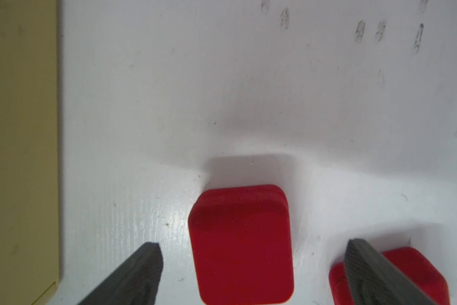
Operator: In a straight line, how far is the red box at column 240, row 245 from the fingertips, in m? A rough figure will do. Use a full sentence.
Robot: The gap from the gripper tips to the red box at column 240, row 245 is around 0.02 metres.
